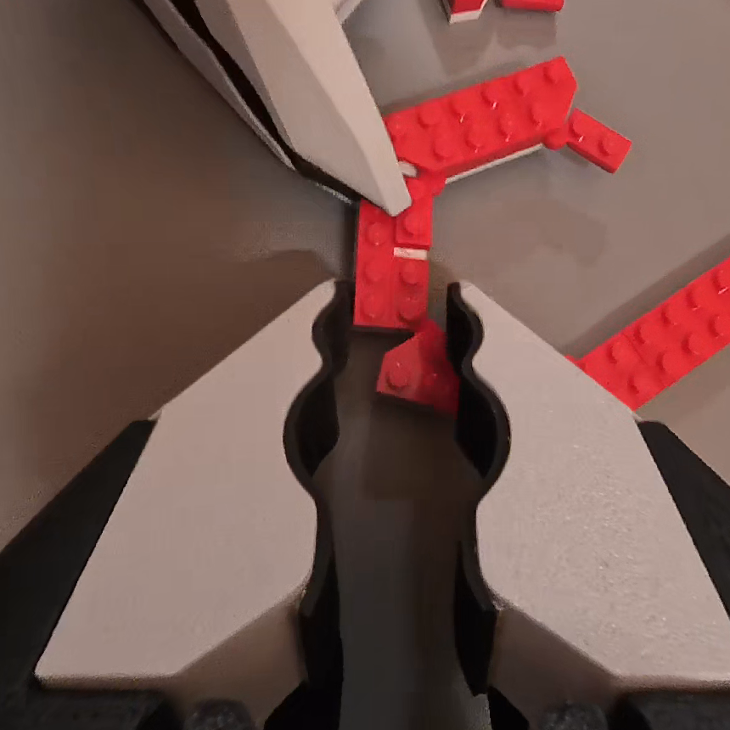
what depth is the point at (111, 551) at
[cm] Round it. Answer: 8 cm, roughly.
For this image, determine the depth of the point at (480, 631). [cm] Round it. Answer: 7 cm, roughly.
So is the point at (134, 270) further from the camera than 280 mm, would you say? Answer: nope
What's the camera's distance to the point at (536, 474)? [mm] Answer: 85 mm.
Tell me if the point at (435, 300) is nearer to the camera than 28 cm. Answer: yep
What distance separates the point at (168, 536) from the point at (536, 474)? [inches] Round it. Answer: I get 2 in.
